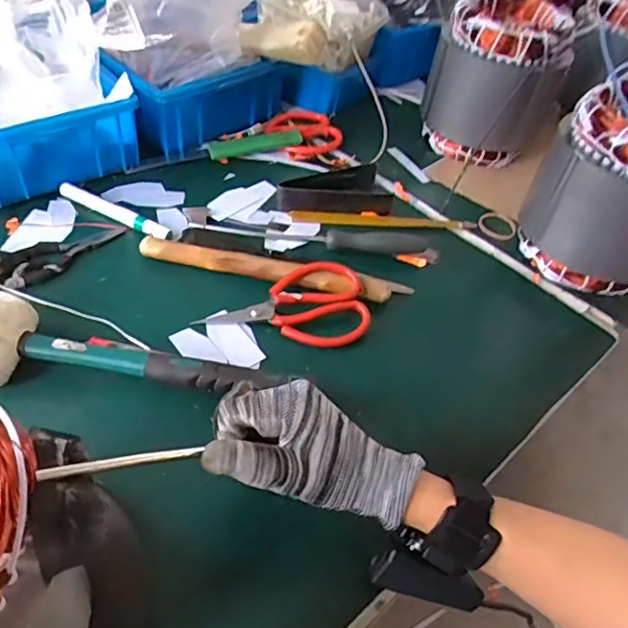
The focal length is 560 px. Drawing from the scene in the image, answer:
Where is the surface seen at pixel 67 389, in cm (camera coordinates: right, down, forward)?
(-20.6, 6.3, 45.9)

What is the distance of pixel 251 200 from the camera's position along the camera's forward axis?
2.130ft

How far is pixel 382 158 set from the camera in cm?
73.8

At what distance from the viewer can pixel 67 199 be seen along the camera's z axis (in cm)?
61.0

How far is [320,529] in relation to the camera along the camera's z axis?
1.296 feet

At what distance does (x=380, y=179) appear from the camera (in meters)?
0.72

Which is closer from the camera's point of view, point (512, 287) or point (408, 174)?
point (512, 287)

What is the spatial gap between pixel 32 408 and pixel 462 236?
464mm

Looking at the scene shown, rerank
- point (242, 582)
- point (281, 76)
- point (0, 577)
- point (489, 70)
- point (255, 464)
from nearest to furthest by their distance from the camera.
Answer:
1. point (0, 577)
2. point (255, 464)
3. point (242, 582)
4. point (489, 70)
5. point (281, 76)

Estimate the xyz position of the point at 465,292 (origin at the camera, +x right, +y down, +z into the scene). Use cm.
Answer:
(16.5, -2.3, 62.7)

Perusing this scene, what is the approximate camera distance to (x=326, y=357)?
20.27 inches

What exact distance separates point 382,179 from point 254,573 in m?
0.50

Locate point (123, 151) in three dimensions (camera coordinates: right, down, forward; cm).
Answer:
(-21.6, -18.4, 63.7)

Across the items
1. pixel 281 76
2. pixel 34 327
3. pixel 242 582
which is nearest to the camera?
pixel 242 582

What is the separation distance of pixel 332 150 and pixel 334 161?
3.4 centimetres

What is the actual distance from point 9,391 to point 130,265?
17.0 centimetres

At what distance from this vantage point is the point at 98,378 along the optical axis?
18.15 inches

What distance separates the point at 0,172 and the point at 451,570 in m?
0.55

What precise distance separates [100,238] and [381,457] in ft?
1.26

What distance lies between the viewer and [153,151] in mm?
687

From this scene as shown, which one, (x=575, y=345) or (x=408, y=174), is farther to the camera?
(x=408, y=174)

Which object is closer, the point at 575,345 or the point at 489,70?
the point at 575,345

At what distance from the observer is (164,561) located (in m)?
0.39
